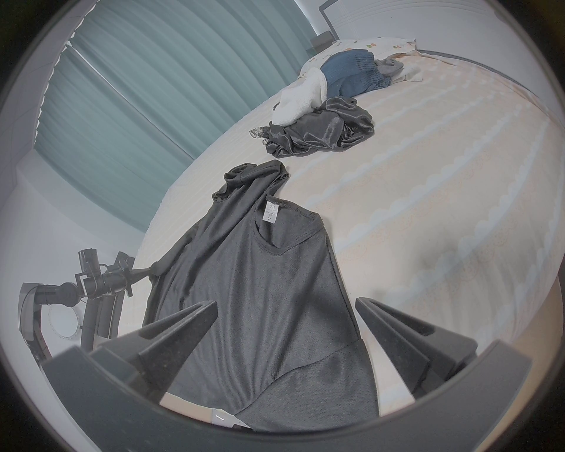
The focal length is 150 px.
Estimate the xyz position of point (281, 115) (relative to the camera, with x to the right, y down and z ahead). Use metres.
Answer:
(-0.002, -0.246, 0.294)

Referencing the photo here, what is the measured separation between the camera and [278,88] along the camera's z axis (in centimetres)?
110.4

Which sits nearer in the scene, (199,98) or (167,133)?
(199,98)

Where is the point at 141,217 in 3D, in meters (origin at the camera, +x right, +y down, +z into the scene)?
(-2.109, -0.124, 1.776)

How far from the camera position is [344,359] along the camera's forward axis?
0.10 metres

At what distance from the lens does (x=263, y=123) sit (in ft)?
1.82

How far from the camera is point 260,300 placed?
0.556 feet

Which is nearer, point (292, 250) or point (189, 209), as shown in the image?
point (292, 250)

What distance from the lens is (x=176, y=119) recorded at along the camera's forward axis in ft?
3.54

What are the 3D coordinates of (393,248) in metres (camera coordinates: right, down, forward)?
(0.106, 0.022, 0.124)

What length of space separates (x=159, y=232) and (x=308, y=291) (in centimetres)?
82.3

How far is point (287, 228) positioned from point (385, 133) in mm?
225

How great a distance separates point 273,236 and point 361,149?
7.59 inches

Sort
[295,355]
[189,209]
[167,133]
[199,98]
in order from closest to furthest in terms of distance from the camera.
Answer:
[295,355]
[189,209]
[199,98]
[167,133]

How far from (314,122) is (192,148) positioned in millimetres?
1608

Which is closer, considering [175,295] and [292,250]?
[292,250]

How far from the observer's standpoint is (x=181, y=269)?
306 mm

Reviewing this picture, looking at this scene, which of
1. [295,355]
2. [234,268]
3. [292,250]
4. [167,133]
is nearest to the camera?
[295,355]

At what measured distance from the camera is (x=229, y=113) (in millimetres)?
1191

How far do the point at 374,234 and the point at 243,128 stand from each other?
84.1 cm

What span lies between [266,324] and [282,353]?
0.04 meters

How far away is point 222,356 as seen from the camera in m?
0.15

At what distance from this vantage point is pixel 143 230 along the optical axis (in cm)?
195.9
